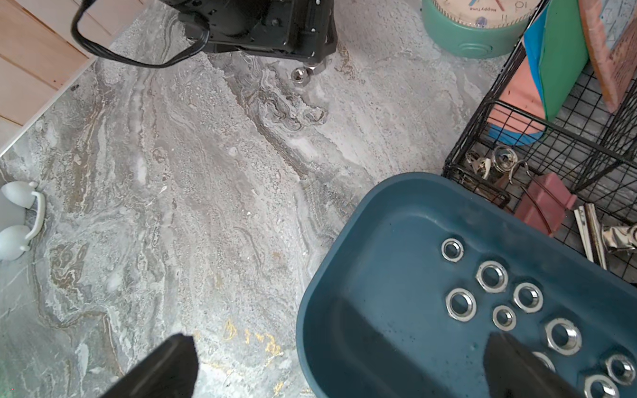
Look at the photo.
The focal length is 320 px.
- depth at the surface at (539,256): 23 cm
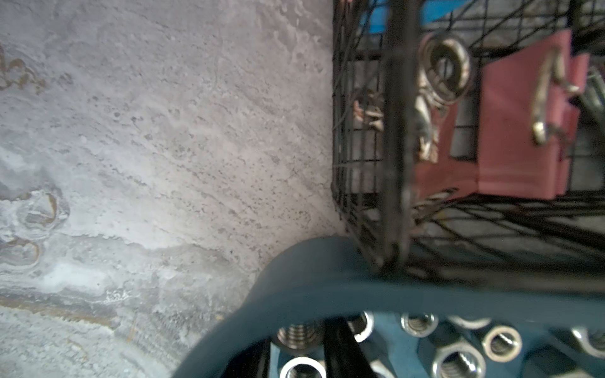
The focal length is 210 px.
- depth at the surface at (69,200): 11 cm
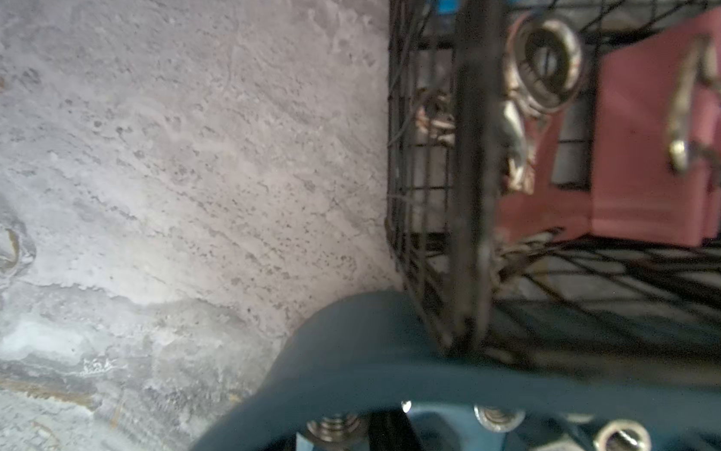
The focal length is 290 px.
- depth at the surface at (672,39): 8 cm
